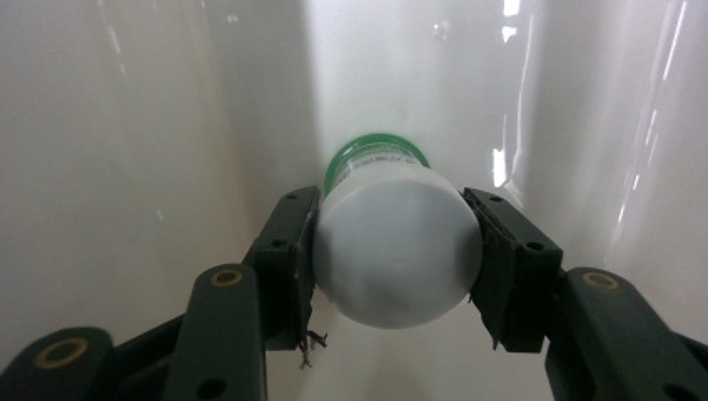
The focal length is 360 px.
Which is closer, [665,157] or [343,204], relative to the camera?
[343,204]

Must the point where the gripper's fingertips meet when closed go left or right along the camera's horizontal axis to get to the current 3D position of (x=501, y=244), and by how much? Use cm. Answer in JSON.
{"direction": "right", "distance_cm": 2.4}

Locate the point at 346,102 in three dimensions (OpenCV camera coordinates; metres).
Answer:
(-0.002, -0.034, 0.125)

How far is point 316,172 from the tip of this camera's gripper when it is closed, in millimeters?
37

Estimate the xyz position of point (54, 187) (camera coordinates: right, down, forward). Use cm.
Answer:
(-11.3, -0.5, 13.6)

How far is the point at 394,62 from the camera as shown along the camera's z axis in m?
0.12

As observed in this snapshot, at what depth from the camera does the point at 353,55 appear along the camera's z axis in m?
0.12

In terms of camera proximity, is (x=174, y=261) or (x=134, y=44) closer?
(x=134, y=44)

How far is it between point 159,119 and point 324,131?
58 millimetres

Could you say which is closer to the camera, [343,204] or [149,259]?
[343,204]

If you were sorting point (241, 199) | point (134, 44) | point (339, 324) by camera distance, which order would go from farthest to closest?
point (339, 324) → point (241, 199) → point (134, 44)

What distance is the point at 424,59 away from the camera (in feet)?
0.39

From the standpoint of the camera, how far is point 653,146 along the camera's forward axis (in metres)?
0.13

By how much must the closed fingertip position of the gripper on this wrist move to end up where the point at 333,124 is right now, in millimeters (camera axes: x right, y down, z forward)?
(-16, -35, 15)

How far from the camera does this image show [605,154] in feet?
0.44

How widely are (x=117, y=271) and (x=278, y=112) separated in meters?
0.10

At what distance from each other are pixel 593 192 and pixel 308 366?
0.487 feet

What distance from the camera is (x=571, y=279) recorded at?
7.0cm

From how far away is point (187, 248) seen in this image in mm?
148

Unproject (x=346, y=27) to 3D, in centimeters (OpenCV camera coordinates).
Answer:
(-0.2, -5.5, 11.5)

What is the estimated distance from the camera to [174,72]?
4.70 inches

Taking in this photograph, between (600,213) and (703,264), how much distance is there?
0.06 metres

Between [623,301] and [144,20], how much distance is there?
14.4cm

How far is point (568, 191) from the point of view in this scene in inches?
5.49

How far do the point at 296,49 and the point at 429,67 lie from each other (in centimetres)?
4.4

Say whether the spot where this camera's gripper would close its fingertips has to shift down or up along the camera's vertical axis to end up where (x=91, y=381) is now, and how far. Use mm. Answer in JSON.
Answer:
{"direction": "down", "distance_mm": 17}

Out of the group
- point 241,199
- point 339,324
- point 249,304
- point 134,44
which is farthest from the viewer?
point 339,324
